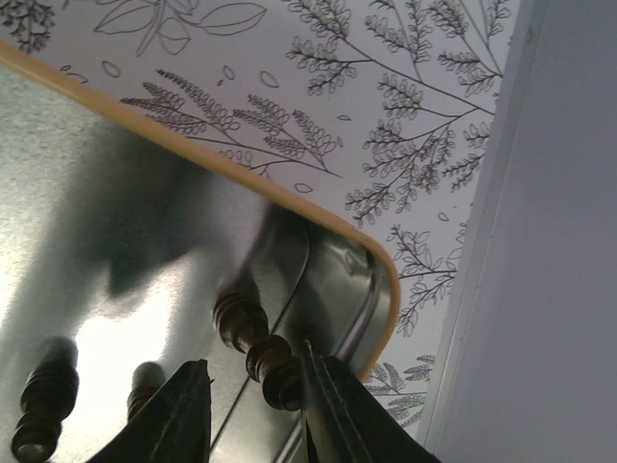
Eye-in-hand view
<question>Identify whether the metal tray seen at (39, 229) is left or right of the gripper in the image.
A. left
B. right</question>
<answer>A.</answer>
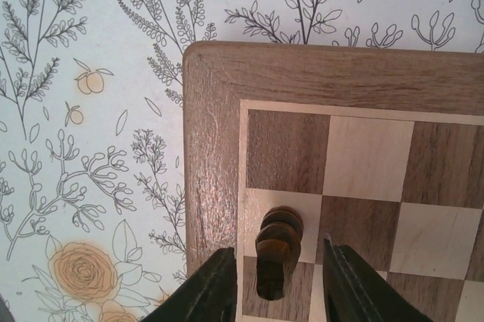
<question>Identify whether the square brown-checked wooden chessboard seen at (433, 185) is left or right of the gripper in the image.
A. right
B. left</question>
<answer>A.</answer>
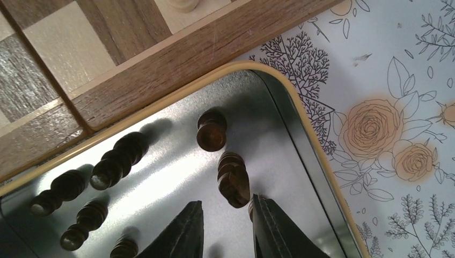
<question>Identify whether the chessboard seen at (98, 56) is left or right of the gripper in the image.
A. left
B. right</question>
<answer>A.</answer>
